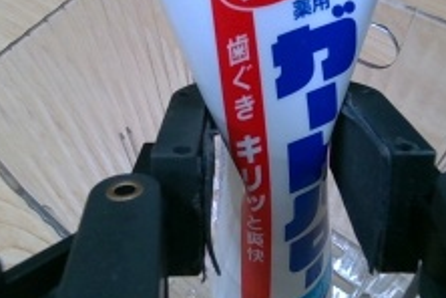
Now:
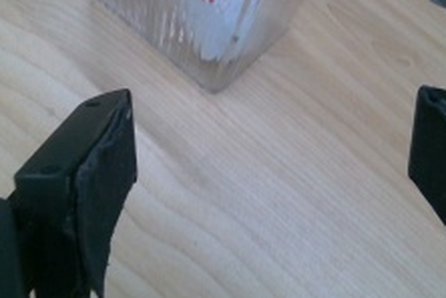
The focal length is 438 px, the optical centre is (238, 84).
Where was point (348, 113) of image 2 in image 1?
out of view
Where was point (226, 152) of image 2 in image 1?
out of view
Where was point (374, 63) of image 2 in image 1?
out of view
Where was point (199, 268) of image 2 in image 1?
out of view
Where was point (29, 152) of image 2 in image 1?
out of view
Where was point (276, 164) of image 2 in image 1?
out of view
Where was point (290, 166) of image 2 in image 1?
out of view
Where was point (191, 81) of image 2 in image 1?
out of view
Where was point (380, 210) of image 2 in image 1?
out of view
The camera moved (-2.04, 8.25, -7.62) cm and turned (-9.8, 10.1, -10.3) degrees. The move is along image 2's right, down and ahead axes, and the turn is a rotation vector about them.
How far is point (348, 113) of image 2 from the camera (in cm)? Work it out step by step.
In image 1: out of view, so can't triangulate
Depth ≈ 25.1 cm
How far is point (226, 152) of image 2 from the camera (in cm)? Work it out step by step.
In image 1: out of view, so can't triangulate
Depth ≈ 22.0 cm
